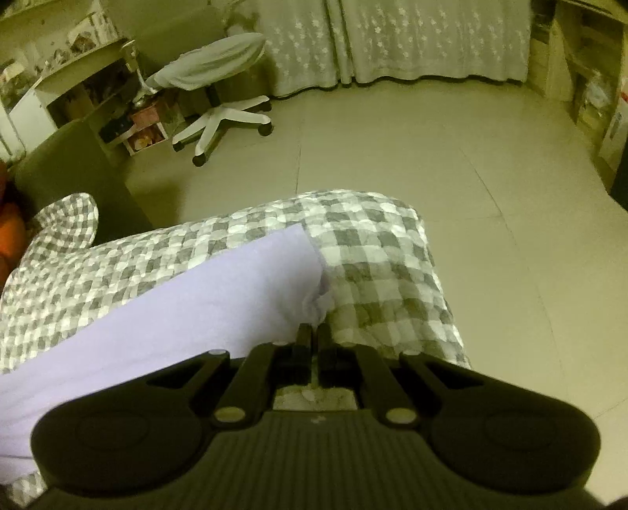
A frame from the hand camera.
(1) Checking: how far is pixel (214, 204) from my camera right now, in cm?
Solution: Depth: 96.1 cm.
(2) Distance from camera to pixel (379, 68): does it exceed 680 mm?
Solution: yes
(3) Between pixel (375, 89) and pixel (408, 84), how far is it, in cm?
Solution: Looks like 20.7 cm.
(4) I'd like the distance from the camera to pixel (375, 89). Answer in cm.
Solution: The camera is 135.3 cm from pixel (375, 89).
